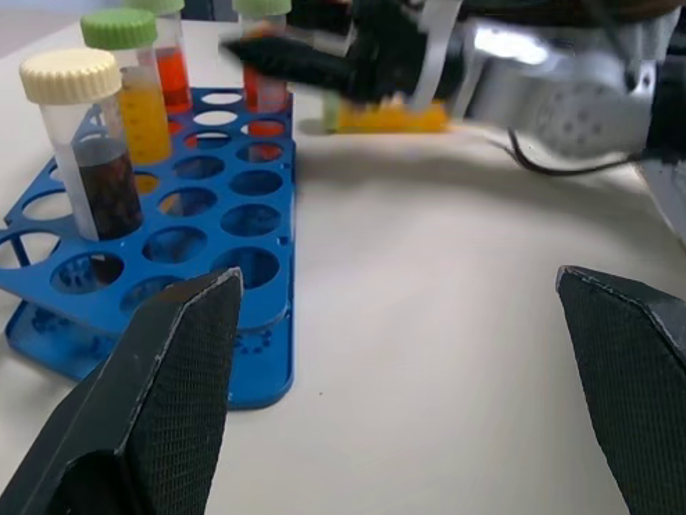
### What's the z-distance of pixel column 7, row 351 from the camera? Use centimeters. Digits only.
24.4

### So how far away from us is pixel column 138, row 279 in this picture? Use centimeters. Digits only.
22.0

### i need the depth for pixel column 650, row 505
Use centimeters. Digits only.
7.3

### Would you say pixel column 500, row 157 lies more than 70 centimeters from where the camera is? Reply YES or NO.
NO

